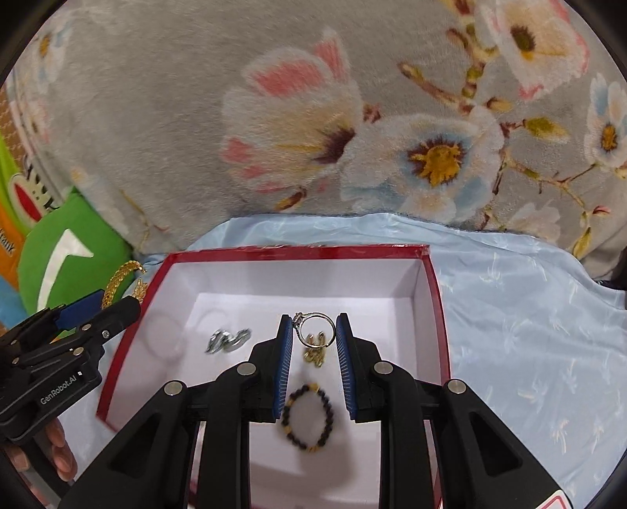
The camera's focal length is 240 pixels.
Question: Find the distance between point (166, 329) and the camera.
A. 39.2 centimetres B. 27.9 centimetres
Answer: B.

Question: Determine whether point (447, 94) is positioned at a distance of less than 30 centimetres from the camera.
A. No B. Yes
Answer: B.

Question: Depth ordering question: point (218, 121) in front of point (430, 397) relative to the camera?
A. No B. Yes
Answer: A.

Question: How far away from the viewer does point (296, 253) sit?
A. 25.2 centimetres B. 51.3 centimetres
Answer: A.

